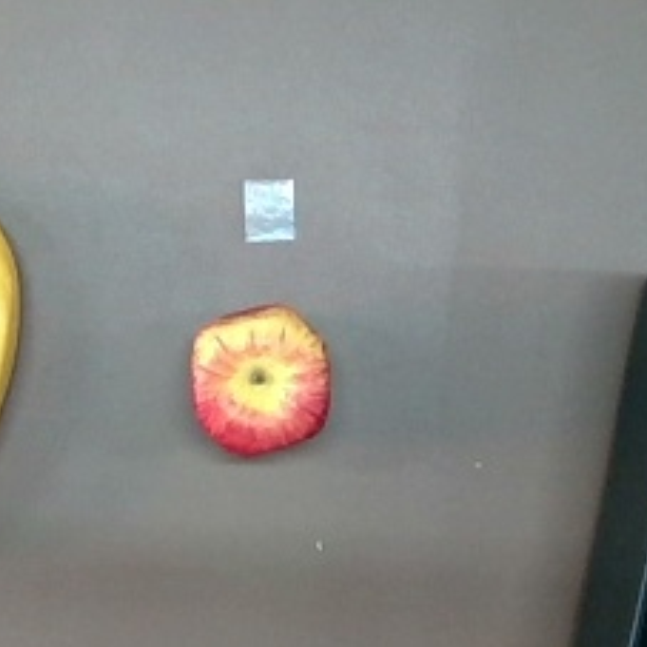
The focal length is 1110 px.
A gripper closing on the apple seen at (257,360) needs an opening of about 6.1 cm.
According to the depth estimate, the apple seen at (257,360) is 49.0 cm from the camera.
